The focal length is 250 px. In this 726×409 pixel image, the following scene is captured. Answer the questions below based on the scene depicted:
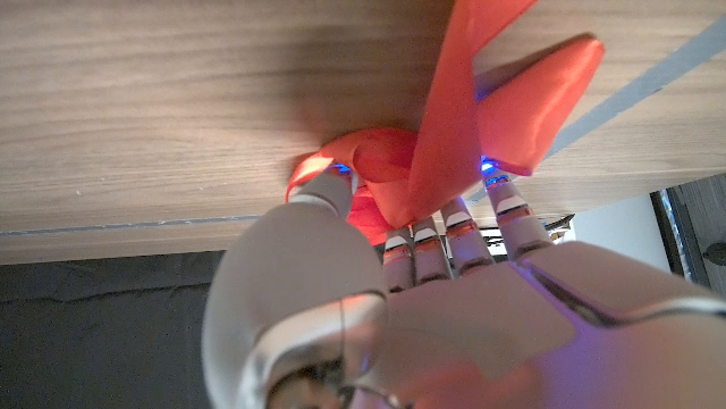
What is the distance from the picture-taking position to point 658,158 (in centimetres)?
18.1

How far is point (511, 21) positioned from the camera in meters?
0.070

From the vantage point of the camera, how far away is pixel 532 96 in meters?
0.088

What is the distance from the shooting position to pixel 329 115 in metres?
0.109

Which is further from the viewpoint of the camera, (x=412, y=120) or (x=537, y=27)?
(x=412, y=120)

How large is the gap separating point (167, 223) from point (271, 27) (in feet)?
0.942

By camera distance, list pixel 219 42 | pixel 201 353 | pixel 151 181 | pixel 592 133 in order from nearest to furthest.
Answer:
pixel 219 42
pixel 592 133
pixel 151 181
pixel 201 353

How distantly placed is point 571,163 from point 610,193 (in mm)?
150

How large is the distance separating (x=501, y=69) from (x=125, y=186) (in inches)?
9.09

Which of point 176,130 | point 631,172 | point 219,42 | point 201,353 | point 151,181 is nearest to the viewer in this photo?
point 219,42

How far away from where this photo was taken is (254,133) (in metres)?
0.120

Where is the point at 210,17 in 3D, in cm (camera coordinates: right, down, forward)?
(-4.1, -4.8, 6.6)

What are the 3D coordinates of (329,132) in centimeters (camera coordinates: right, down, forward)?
(-1.7, -3.8, 12.2)

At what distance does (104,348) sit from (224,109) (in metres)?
0.835

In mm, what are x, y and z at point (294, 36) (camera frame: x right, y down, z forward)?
(-20, -48, 73)

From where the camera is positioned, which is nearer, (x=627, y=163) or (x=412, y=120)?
(x=412, y=120)

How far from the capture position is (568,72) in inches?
3.26

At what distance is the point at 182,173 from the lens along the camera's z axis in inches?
6.19

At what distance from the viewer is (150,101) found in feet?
0.311

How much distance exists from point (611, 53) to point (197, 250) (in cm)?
59.7

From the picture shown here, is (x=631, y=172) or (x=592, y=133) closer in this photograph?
(x=592, y=133)

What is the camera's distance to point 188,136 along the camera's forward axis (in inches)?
4.71

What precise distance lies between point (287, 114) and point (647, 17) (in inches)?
4.78
